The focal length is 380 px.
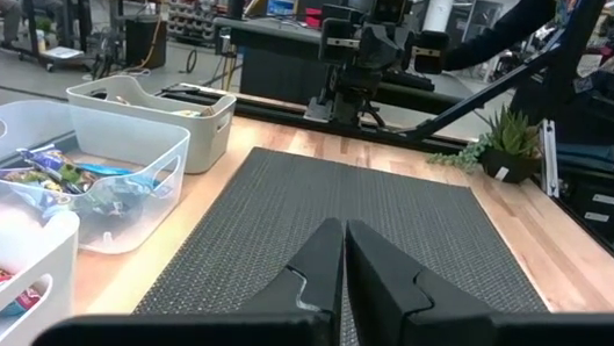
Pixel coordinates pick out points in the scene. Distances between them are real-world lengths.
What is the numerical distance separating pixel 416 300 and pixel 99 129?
51.3cm

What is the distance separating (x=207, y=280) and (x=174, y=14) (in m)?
3.998

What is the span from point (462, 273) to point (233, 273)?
0.825 ft

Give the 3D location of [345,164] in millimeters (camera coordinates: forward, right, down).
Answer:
(607, 62, -14)

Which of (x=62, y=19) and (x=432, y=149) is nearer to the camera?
(x=432, y=149)

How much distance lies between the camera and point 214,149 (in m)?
0.512

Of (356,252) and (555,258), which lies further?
(555,258)

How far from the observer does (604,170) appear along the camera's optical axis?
0.730 meters

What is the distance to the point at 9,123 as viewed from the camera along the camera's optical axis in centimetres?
43.5

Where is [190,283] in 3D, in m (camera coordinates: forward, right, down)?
(0.346, -0.107, 0.102)

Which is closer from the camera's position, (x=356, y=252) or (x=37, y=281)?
(x=356, y=252)

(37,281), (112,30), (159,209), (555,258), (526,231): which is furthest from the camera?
(112,30)

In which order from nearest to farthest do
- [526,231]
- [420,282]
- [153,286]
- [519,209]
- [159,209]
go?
[420,282] → [153,286] → [159,209] → [526,231] → [519,209]

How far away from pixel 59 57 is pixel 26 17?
80.7cm

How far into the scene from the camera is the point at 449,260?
437 mm

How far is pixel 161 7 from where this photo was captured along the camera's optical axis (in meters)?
3.520

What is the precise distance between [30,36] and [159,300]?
3802 millimetres

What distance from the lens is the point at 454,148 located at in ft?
2.471

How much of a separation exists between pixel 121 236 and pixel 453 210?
42.5cm

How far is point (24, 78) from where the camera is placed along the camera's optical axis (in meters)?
2.607

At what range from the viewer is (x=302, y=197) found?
0.503 m

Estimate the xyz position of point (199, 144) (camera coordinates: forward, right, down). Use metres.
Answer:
(0.487, -0.140, -0.037)

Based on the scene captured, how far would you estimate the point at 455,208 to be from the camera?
0.543 m
